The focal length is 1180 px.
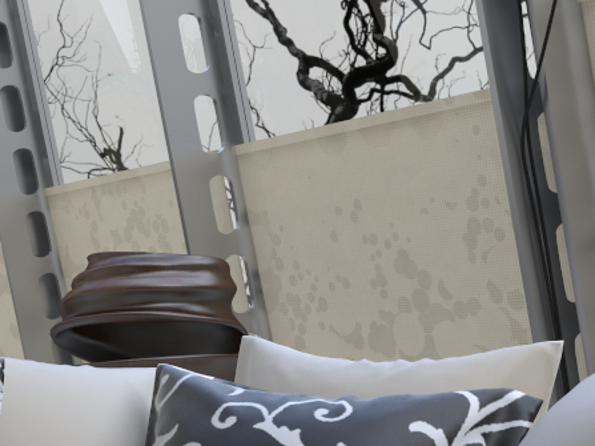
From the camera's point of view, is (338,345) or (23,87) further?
(23,87)

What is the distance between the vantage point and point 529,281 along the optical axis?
3.01m

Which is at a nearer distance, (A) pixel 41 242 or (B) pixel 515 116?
(B) pixel 515 116

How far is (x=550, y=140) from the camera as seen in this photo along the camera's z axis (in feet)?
9.86

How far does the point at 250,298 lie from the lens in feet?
14.4

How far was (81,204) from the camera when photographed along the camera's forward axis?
527 centimetres

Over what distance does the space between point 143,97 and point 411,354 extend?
68.7 inches

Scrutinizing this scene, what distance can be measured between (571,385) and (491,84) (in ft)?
2.67

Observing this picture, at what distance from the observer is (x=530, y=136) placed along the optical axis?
3.03m

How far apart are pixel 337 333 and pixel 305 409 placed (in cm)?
247

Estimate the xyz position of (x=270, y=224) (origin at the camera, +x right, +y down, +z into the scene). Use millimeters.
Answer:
(-95, 5, 4226)

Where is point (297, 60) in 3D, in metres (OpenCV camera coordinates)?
(0.00, -0.55, 4.06)

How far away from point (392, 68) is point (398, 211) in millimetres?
446

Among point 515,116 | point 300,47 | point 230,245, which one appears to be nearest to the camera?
point 515,116

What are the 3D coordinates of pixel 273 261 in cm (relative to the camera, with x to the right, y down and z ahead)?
(-9, 14, 425)

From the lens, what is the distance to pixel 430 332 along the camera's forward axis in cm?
369

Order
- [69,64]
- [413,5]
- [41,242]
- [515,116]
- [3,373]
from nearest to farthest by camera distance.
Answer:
1. [3,373]
2. [515,116]
3. [413,5]
4. [69,64]
5. [41,242]

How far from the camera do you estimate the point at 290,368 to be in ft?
6.52

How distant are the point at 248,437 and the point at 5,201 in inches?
162

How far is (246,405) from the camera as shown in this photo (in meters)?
1.62

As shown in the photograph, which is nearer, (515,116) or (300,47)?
(515,116)

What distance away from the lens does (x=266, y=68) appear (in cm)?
419

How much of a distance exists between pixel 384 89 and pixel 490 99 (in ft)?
1.70
